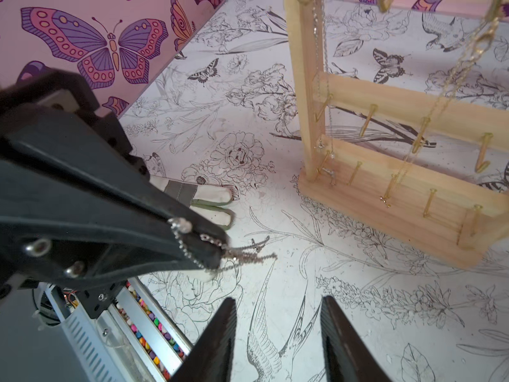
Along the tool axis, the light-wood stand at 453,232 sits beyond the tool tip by 6 inches.
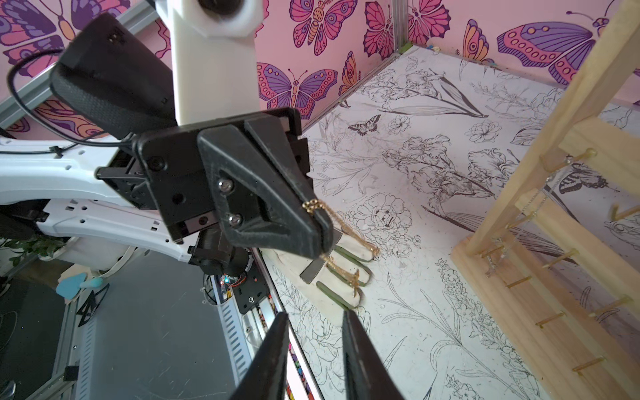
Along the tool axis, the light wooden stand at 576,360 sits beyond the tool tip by 4 inches.
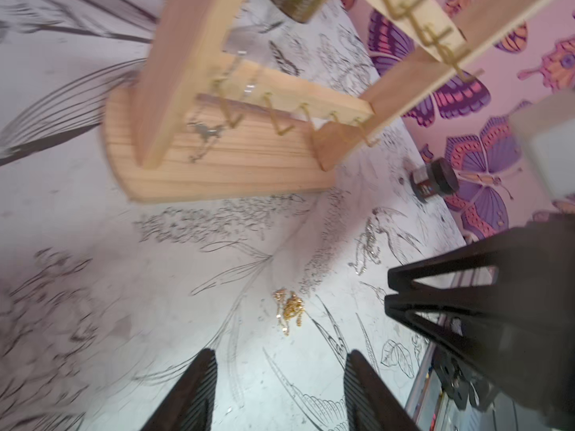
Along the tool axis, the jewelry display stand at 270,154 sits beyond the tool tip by 9 inches.
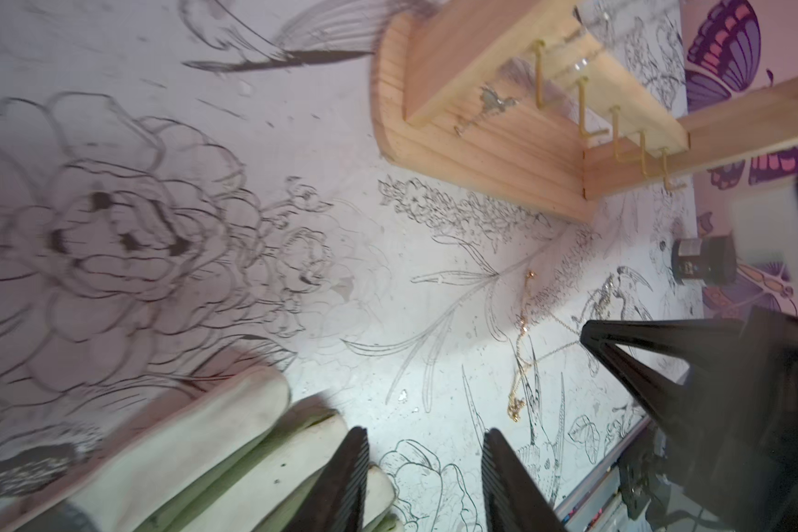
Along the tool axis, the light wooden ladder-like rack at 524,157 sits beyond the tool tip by 8 inches.
